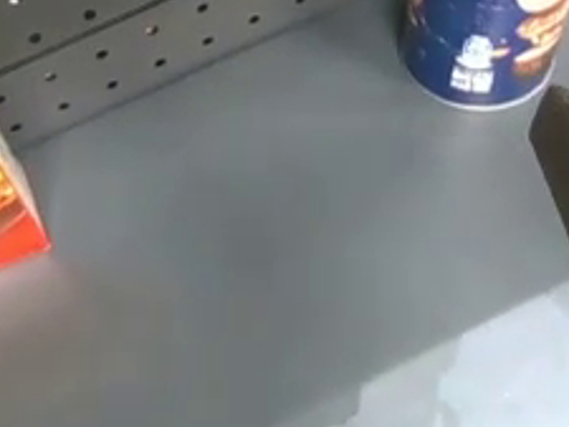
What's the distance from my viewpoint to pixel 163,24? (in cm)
Close to 34.4 centimeters.
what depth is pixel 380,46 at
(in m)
Depth: 0.380 meters.
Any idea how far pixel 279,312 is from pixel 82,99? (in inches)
5.2 inches or so.
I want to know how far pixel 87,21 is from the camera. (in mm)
Estimated at 331 millimeters.
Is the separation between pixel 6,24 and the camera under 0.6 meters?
Yes.
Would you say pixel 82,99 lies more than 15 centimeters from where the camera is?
Yes.
